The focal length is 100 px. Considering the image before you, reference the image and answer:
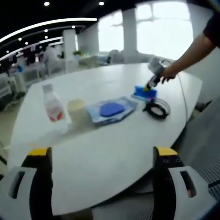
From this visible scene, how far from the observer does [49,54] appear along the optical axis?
1849 mm

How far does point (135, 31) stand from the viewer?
2211mm

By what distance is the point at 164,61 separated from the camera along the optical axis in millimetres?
371

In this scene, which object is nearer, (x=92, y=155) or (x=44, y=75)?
(x=92, y=155)

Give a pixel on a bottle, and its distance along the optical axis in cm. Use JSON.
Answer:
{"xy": [52, 109], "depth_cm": 24.0}

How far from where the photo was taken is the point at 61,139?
0.282 m

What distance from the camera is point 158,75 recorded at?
40.0 cm

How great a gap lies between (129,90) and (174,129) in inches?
14.00

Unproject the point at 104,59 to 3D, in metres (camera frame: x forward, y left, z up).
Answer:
(2.798, 0.141, 1.586)

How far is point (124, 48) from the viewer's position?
2.879 meters

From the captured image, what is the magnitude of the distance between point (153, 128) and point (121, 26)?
3.826 meters

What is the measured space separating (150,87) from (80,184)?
0.491 m

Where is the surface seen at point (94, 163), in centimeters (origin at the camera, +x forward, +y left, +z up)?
(22.4, 3.8, -13.9)

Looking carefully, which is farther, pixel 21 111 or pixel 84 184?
pixel 21 111

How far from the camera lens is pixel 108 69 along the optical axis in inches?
42.78

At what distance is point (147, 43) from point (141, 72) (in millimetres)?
2034

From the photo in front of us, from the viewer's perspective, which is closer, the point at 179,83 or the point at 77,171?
the point at 77,171

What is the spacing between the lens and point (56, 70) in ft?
6.443
